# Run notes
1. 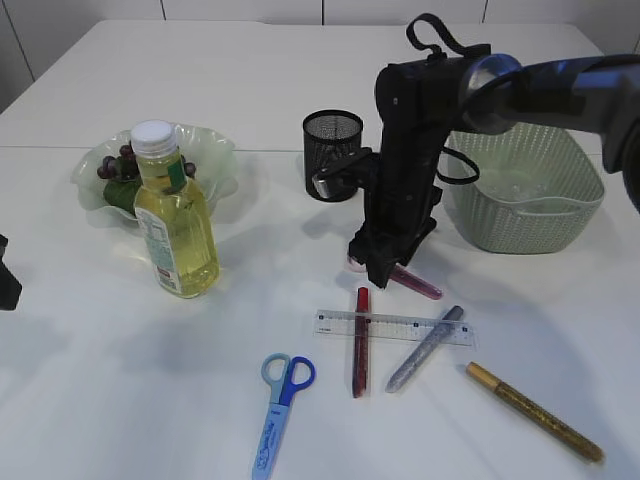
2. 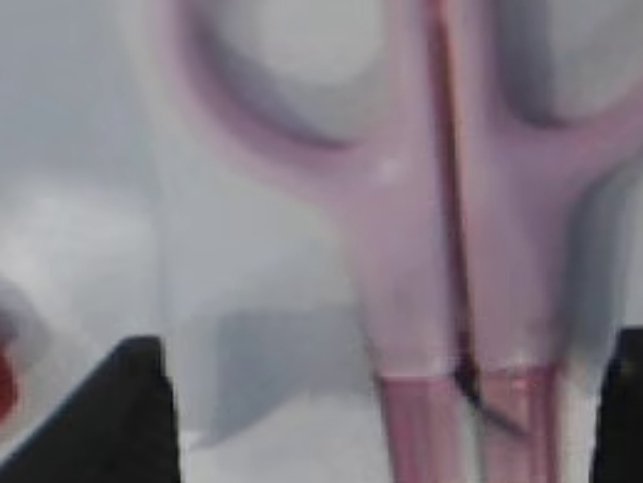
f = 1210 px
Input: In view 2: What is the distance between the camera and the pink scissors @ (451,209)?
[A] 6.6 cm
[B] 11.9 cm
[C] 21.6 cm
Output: [B]
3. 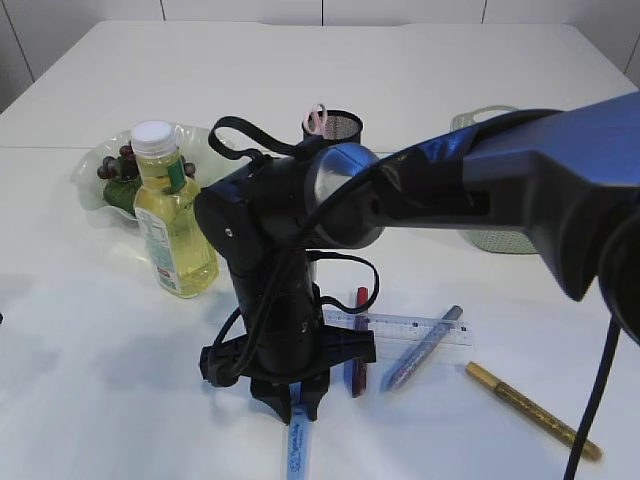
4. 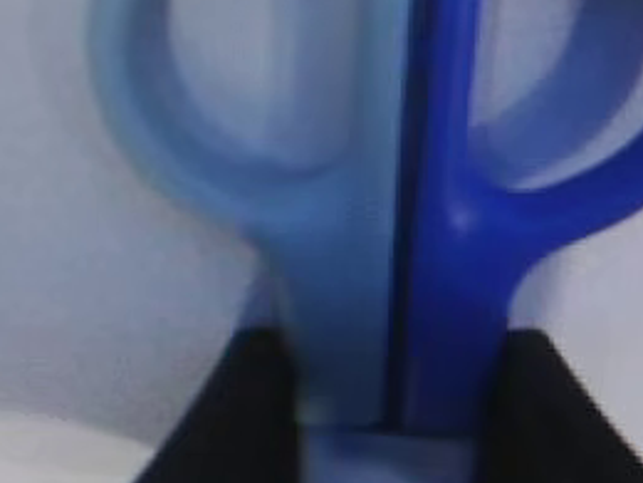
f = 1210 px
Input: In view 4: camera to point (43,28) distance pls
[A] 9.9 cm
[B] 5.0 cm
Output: [A]
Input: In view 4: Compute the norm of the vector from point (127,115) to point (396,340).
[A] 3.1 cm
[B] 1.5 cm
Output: [A]
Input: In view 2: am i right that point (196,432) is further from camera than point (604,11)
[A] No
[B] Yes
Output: [B]
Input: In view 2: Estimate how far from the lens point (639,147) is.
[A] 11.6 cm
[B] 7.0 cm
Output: [A]
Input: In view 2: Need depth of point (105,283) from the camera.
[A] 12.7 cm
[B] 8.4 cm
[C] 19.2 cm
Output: [A]
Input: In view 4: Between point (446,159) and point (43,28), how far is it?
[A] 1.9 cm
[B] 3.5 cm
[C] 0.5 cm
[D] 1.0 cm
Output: [B]
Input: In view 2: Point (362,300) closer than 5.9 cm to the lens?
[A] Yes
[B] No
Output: [B]
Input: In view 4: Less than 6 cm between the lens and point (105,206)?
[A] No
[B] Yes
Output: [A]
